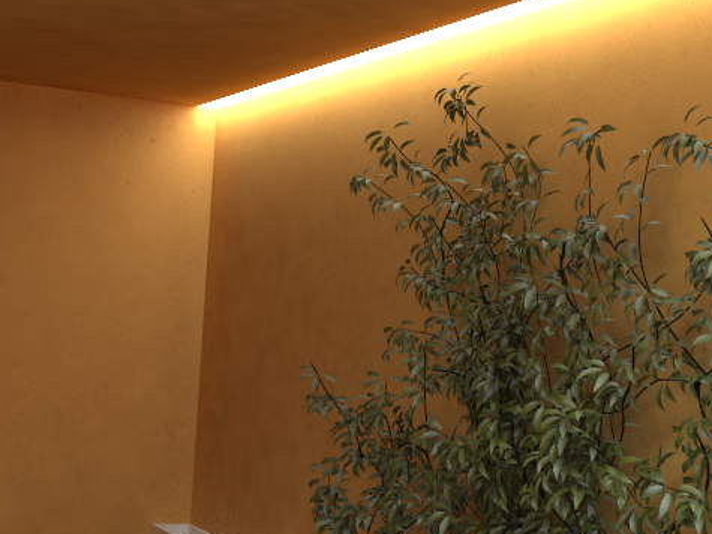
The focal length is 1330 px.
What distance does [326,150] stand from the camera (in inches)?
271

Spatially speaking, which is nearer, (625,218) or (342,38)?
(625,218)

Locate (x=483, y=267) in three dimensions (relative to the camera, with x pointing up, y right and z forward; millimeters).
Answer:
(-5, 455, 4870)

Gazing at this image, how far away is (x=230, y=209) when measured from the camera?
7988 millimetres

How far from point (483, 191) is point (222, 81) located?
95.0 inches

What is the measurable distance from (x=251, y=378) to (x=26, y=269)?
1.50 metres

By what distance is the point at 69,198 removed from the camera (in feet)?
25.8

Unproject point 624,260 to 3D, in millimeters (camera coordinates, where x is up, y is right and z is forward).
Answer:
(18, 826, 4229)

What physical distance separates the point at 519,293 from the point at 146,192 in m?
3.68

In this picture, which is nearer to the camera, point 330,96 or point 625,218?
point 625,218

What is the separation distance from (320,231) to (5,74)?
6.82 feet

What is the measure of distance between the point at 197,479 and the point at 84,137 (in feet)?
7.23

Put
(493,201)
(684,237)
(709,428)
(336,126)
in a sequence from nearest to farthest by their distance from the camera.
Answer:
(709,428) < (684,237) < (493,201) < (336,126)

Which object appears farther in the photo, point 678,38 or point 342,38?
point 342,38

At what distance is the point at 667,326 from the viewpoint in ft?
14.2

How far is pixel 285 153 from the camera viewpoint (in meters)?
7.33

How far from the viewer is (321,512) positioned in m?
5.65

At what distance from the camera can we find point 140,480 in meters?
8.05

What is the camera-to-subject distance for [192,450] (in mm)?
8210

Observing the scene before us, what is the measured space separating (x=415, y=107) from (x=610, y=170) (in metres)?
1.46

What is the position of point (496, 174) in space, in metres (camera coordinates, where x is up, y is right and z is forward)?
(0.34, 0.52, 5.08)

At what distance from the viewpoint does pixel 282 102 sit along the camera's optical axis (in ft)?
24.3

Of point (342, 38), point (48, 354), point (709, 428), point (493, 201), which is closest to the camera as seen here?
point (709, 428)
